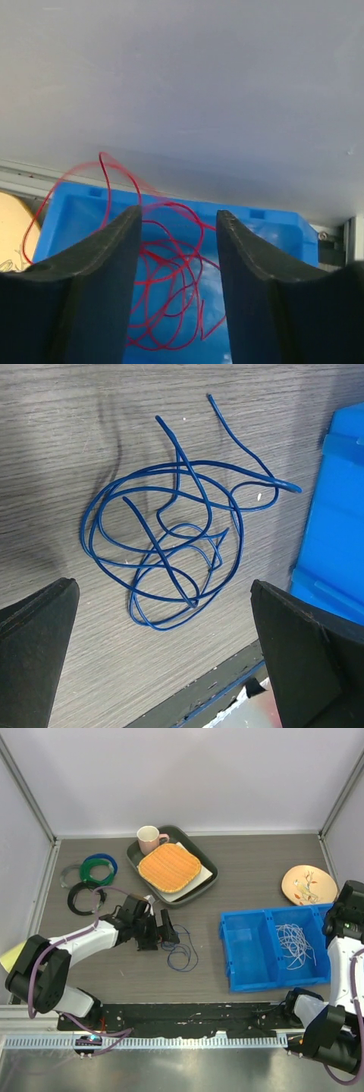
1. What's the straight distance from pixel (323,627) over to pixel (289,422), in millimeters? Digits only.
168
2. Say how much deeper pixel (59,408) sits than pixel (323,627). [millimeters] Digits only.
32
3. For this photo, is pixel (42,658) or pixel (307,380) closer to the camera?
pixel (42,658)
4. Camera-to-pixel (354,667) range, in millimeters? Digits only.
69
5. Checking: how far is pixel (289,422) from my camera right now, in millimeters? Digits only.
210
